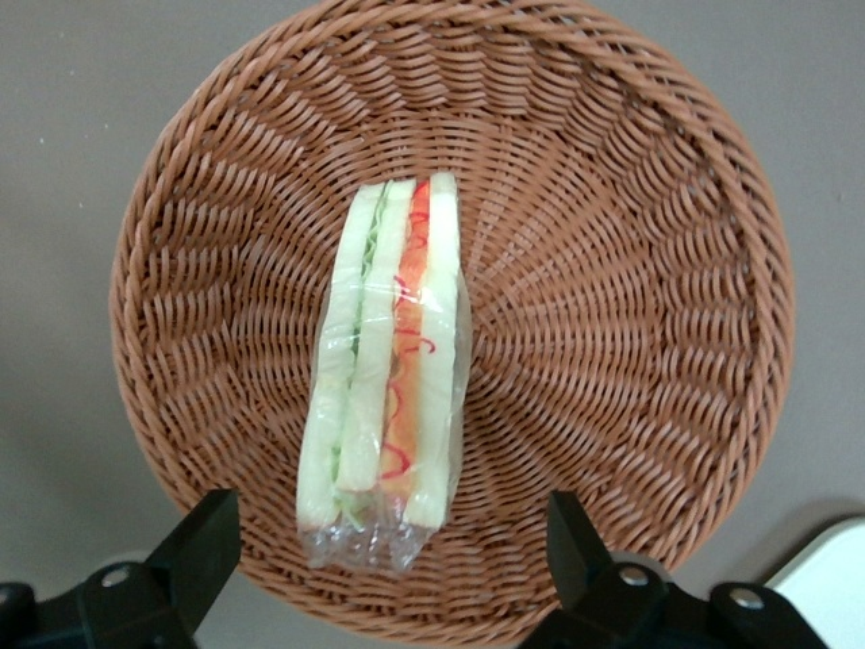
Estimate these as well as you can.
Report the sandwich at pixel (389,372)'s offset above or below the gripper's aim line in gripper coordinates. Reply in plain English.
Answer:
The gripper's vertical error to the sandwich at pixel (389,372), expressed in its own frame, is 3.5 cm up.
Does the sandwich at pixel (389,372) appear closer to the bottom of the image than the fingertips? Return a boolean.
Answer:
False.
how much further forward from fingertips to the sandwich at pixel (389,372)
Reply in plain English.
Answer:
In the gripper's forward direction, the gap from the tips to the sandwich at pixel (389,372) measures 2.4 cm.
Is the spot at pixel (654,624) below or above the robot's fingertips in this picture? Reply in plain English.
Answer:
The spot at pixel (654,624) appears below the robot's fingertips in the picture.
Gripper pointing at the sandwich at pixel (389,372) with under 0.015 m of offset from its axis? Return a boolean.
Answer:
False
